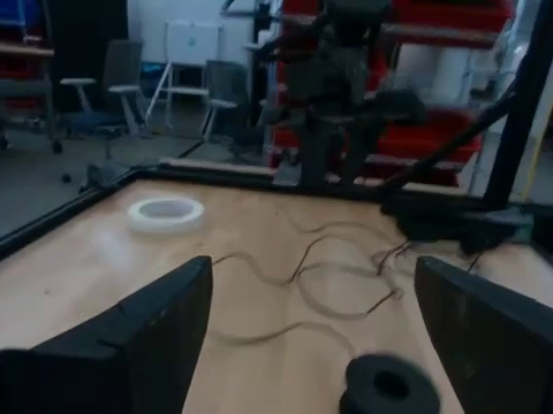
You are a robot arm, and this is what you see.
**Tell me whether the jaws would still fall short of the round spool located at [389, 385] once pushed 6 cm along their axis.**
Yep.

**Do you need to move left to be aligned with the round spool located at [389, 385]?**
Nope.

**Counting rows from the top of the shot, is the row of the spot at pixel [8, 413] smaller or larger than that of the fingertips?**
Larger.

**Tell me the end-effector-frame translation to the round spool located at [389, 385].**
Right by 6.4 cm / down by 15.5 cm / forward by 11.2 cm.

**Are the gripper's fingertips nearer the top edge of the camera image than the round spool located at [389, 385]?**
Yep.

